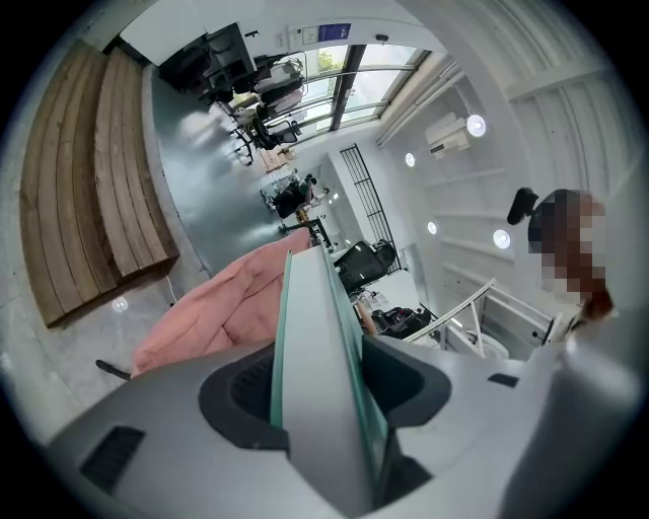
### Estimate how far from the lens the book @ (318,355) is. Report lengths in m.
0.074 m.

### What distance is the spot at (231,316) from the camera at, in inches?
21.3 in.

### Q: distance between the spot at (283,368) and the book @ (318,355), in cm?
2.0 cm.

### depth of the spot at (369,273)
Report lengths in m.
1.325 m.

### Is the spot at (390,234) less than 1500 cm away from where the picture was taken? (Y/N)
Y.

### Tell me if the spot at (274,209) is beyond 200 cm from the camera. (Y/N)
Y.

